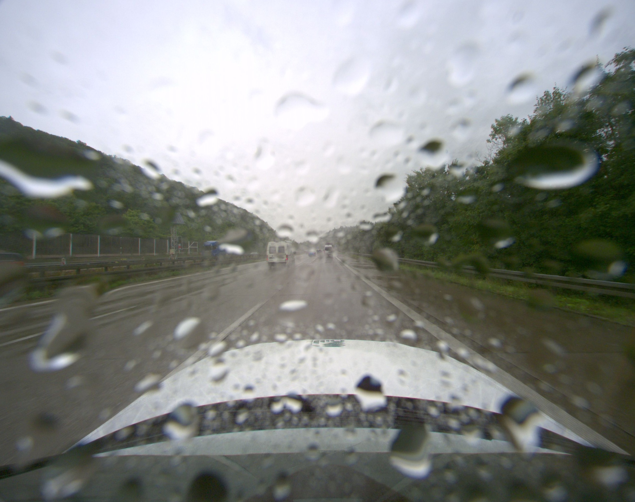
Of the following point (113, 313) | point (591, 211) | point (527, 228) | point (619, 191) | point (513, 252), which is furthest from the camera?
point (513, 252)

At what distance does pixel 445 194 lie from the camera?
20576 mm

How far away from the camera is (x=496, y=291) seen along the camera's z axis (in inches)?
313

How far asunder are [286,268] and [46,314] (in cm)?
1429

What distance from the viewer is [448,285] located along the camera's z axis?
10878 mm

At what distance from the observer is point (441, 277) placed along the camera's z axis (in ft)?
38.4

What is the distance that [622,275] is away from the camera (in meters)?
8.17

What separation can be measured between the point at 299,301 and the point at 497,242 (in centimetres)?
1241

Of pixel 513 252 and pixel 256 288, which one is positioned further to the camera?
pixel 513 252

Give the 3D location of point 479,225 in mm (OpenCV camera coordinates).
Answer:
(10089, -1544, 15255)

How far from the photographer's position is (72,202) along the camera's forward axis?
35042 millimetres

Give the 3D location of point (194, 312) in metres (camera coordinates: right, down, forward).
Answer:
(-3.32, 1.63, 6.19)

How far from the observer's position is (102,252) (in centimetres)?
3826

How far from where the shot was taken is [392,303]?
22.5 ft

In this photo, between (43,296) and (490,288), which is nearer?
(490,288)

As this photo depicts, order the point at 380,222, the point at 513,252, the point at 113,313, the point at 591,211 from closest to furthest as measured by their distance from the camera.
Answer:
the point at 113,313
the point at 591,211
the point at 513,252
the point at 380,222

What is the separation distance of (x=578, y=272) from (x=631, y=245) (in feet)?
5.94

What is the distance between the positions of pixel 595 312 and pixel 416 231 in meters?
21.0

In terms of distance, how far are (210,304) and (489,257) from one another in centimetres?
1737

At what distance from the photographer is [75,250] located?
34.2m

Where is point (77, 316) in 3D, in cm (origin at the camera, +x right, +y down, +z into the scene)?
(-631, 171, 614)

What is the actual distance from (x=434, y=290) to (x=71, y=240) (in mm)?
46963

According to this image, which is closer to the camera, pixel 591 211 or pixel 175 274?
pixel 591 211
